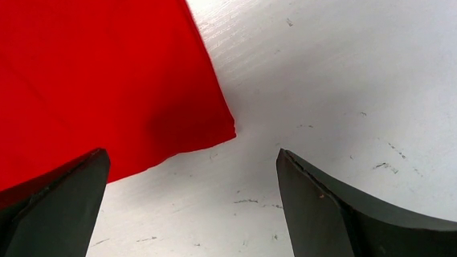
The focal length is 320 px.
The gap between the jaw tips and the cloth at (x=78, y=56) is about 8.6 centimeters.
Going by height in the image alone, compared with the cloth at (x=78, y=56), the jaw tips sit lower.
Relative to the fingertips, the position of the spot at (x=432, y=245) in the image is lower.
